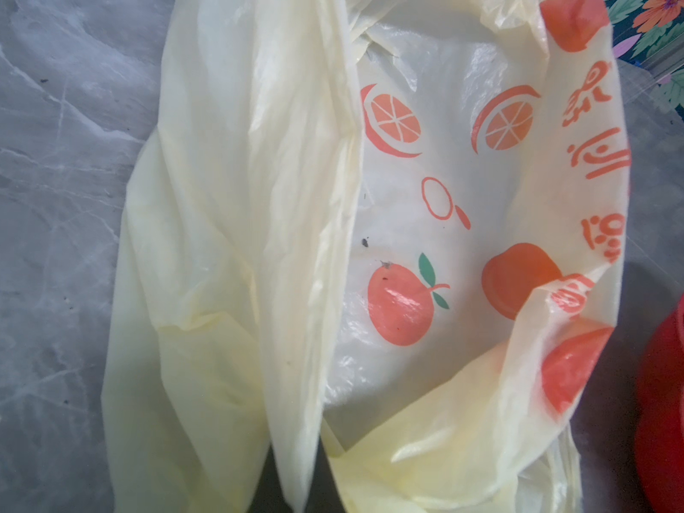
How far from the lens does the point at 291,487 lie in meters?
0.063

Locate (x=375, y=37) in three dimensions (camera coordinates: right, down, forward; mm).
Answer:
(22, -148, 214)

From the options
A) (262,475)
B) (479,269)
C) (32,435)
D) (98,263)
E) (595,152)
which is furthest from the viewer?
(479,269)

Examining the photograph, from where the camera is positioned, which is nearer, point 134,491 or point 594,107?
point 134,491

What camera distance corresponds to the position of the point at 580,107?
0.591 feet

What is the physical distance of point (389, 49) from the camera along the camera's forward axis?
21.9 cm

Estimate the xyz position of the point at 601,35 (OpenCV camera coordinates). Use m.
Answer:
(0.136, -0.111, 0.179)

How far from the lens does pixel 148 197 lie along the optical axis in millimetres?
123

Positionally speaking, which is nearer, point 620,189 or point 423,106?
point 620,189

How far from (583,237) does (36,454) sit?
0.828ft

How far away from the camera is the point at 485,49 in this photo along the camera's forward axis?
0.684ft

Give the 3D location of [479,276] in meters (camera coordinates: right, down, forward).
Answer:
(0.090, 0.013, 0.210)

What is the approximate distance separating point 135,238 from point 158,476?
9.1 centimetres

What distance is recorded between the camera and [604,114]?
0.172 meters

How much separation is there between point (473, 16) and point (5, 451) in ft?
0.999

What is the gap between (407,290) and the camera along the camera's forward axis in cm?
17.7

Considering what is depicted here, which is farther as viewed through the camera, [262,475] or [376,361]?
[376,361]

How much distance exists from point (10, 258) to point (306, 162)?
130 millimetres

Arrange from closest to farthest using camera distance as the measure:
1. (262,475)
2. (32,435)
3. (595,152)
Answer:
(262,475) < (32,435) < (595,152)

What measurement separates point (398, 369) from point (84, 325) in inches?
5.81

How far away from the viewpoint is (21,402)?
3.39 inches

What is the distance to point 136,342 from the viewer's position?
0.355 feet

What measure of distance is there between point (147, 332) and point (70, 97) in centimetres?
12.5
